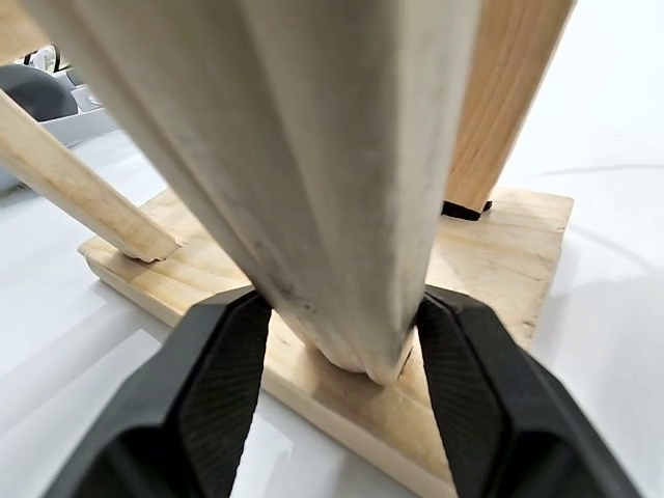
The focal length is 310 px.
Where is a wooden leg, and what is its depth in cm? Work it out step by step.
Pixel: (33, 156)
Endpoints: (58, 204), (88, 169)
Apparent size = sqrt((88 - 58)^2 + (204 - 169)^2) = 46 px
Physical size ≈ 2.1 cm
Depth = focal length * physical size / apparent size = 310 * 2.1 / 46 = 14.2 cm
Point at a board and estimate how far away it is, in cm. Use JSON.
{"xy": [499, 259], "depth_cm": 13.8}
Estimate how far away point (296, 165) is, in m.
0.044
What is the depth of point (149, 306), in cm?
16.6
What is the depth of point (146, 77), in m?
0.039
